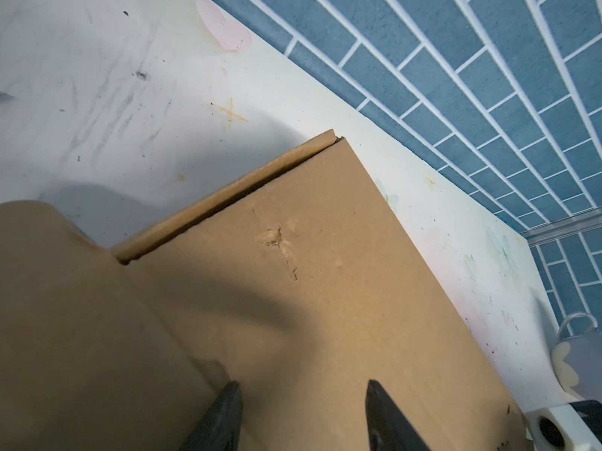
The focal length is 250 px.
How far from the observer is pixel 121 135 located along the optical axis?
154 mm

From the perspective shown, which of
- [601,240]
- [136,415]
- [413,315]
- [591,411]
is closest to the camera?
[136,415]

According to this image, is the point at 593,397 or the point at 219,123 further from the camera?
the point at 593,397

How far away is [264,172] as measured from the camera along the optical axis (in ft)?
0.482

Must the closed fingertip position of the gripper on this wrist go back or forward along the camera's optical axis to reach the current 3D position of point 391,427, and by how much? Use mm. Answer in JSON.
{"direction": "back", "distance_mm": 25}

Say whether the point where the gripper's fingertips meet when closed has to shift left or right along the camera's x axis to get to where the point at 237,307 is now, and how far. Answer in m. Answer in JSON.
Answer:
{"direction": "left", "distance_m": 0.026}

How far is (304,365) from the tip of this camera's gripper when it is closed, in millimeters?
24

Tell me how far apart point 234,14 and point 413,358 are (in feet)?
1.188

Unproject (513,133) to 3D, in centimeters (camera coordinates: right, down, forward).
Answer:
(34.6, -13.7, 42.5)

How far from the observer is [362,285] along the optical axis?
151mm

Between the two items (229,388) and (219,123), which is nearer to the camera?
(229,388)

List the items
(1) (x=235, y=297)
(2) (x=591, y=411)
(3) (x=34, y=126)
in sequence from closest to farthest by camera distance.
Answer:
(1) (x=235, y=297) → (3) (x=34, y=126) → (2) (x=591, y=411)

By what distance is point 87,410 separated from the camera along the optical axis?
7.1cm

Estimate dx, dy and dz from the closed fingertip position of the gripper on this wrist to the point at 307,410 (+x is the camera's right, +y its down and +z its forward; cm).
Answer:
(0.4, 1.8, 1.7)

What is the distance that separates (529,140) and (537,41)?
0.564ft

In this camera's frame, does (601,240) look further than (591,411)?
Yes

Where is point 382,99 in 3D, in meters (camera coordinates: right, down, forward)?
(0.118, -0.168, 0.382)

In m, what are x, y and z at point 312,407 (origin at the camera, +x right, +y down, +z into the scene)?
(0.005, 0.076, 0.108)

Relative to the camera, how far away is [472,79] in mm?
354

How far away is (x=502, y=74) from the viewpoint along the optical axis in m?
0.348

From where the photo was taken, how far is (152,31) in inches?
7.76

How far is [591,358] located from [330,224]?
1.817 feet

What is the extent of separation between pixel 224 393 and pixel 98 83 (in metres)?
0.180

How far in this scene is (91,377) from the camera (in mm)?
75

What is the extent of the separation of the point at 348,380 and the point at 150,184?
0.151m

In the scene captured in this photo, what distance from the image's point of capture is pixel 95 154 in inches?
5.57

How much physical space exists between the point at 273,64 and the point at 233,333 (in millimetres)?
260
